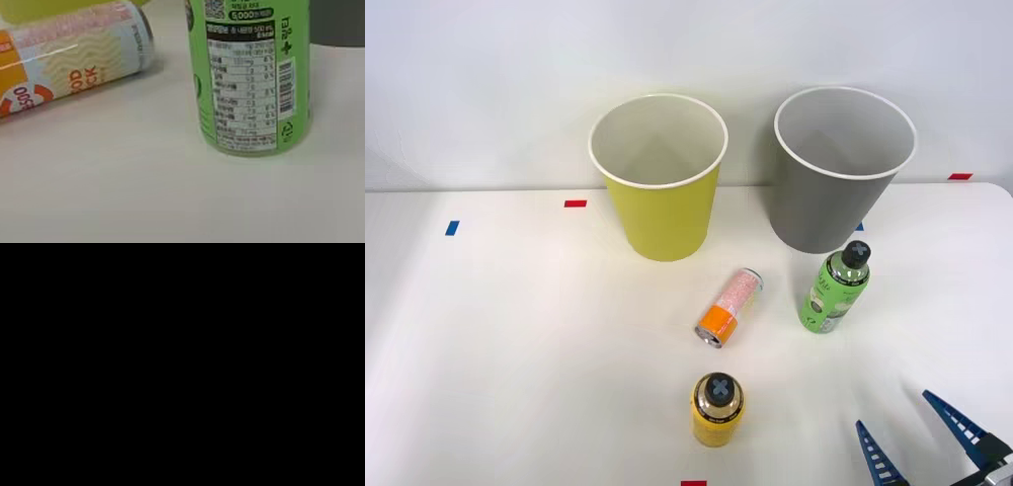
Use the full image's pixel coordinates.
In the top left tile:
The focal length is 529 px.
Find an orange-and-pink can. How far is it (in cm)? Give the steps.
Location: (43, 63)
Endpoints: (32, 22), (56, 99)
Size in pixels = sqrt((56 - 32)^2 + (99 - 22)^2) = 81 px
Physical size: about 5.1 cm
Depth = focal length * physical size / size in pixels = 529 * 5.1 / 81 = 33.3 cm
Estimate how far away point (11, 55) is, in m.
0.319
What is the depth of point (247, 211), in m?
0.252
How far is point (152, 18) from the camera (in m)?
0.478
